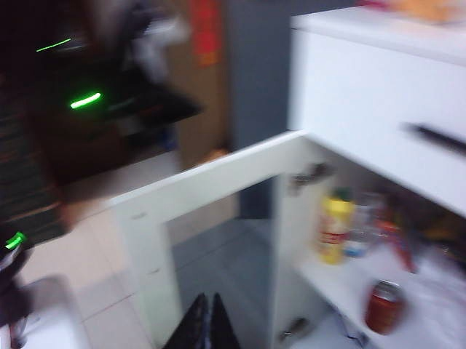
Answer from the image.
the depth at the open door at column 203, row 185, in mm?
roughly 551 millimeters
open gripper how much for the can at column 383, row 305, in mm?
roughly 72 millimeters
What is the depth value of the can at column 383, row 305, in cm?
roughly 67 centimeters
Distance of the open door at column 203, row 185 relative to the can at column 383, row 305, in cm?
roughly 45 centimeters
